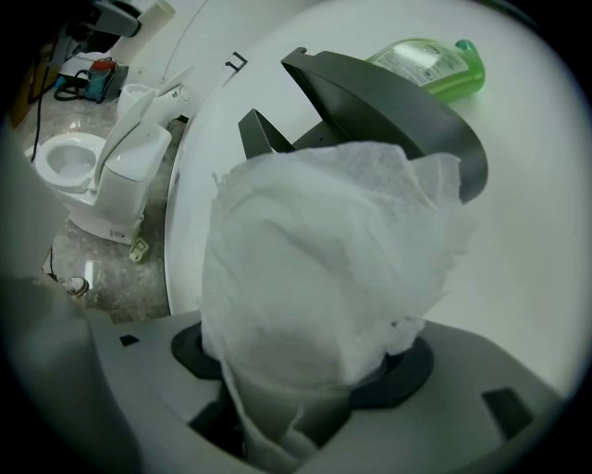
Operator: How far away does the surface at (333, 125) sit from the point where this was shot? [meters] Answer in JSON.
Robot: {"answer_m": 0.144}
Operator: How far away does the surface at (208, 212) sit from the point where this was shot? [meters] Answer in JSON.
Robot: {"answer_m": 0.305}
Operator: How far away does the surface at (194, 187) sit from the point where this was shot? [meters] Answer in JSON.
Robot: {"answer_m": 0.400}
